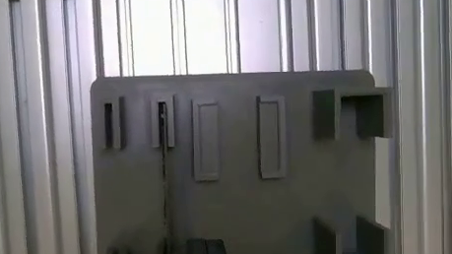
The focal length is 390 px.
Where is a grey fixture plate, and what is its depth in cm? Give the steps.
Location: (269, 173)
Opposite edges: (95, 184), (374, 184)
Apparent span = 374 - 95 = 279 px
Physical span ≈ 20.6 cm
Depth = focal length * physical span / apparent span = 390 * 20.6 / 279 = 28.8 cm
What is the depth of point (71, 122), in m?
0.287
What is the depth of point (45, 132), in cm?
28.6
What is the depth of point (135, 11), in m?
0.284
